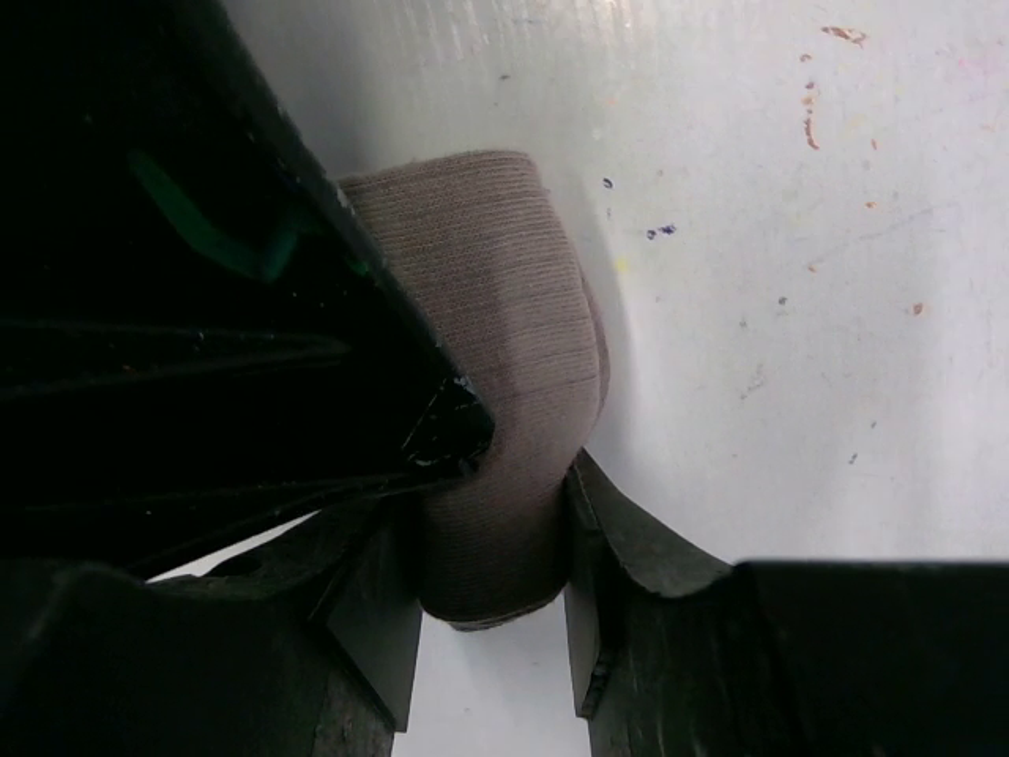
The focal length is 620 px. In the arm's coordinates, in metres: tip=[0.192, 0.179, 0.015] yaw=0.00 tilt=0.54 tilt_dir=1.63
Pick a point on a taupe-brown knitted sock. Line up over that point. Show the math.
Taupe-brown knitted sock: at (467, 229)
Going straight down, the gripper lands at: (495, 452)
Error right in the image ~ -0.002 m
Error up in the image ~ 0.056 m
Image right, in the arm's axes = (cos(yaw), sin(yaw)) = (cos(0.00), sin(0.00)) = (1.000, 0.000)
Image up, in the arm's axes = (-sin(yaw), cos(yaw)) = (0.000, 1.000)
Move = error right * image right + error up * image up = -0.002 * (1.000, 0.000) + 0.056 * (0.000, 1.000) = (-0.002, 0.056) m
Target = tip + move = (0.192, 0.179) + (-0.002, 0.056) = (0.190, 0.235) m
Distance to move = sqrt((-0.002)**2 + 0.056**2) = 0.056 m
Lined up already (within 0.02 m)? 0.056 >= 0.02, so no
